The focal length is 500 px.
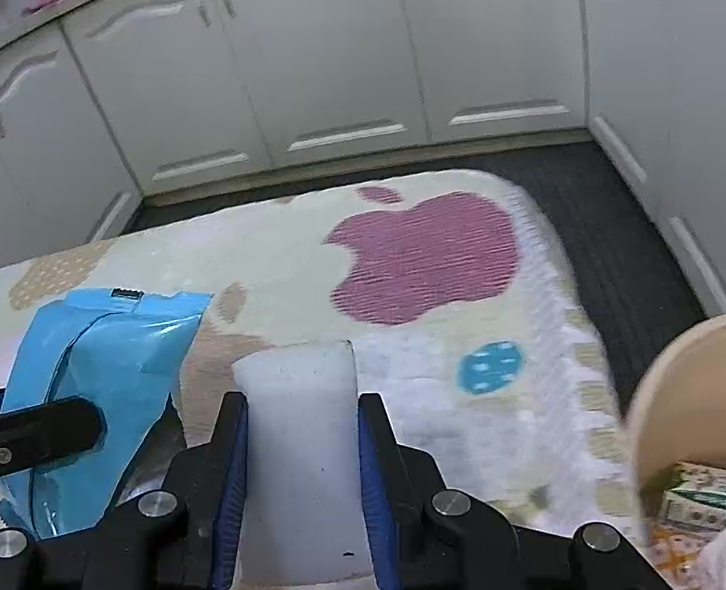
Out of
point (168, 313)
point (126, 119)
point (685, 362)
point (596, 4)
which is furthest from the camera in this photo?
point (126, 119)

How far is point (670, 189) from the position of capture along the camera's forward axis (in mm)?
832

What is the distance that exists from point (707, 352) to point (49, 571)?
1.267 ft

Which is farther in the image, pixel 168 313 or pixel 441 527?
pixel 168 313

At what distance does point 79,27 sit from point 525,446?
1434mm

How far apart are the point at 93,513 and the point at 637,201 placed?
3.968ft

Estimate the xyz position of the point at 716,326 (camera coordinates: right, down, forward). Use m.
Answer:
(0.257, 0.023, 0.292)

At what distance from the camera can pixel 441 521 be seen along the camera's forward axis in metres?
0.07

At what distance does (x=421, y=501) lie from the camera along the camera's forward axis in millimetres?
82

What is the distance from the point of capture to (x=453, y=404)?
0.23m

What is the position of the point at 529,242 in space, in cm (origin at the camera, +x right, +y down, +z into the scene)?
(10.6, -3.2, 30.1)

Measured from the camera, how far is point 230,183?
1.44 metres

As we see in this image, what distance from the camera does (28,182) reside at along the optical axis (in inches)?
37.48

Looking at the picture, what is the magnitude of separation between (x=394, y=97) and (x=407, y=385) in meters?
1.15

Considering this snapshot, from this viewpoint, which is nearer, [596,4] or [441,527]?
[441,527]

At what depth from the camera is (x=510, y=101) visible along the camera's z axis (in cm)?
123.1

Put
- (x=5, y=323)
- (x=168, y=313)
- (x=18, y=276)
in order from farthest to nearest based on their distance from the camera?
(x=18, y=276), (x=5, y=323), (x=168, y=313)

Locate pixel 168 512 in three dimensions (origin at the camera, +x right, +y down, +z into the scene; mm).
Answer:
(-31, 36, 72)

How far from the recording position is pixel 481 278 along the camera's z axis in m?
0.28

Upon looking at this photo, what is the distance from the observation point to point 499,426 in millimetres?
213

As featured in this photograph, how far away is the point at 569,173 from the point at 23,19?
1.45 meters

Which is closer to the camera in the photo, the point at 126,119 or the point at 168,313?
the point at 168,313

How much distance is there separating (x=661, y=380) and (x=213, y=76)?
1.26 m
